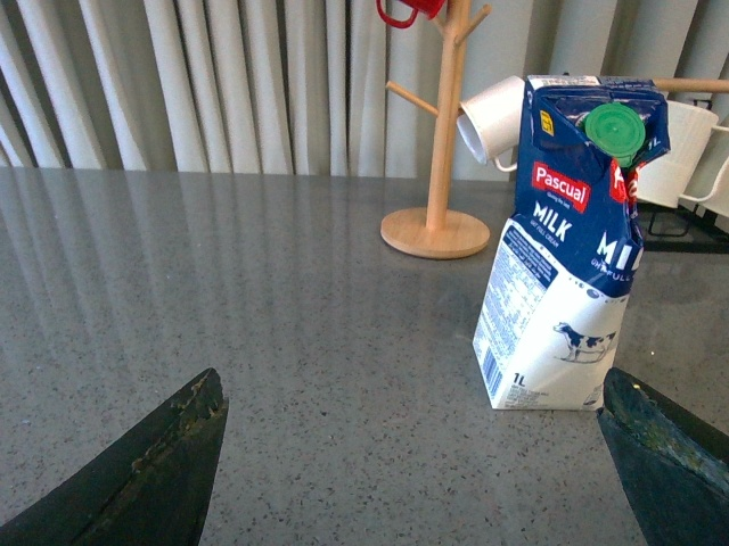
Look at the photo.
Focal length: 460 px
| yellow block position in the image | can't see any yellow block |
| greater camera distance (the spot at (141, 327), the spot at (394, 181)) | the spot at (394, 181) |
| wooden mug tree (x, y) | (440, 226) |
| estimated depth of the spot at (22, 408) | 28.4 cm |
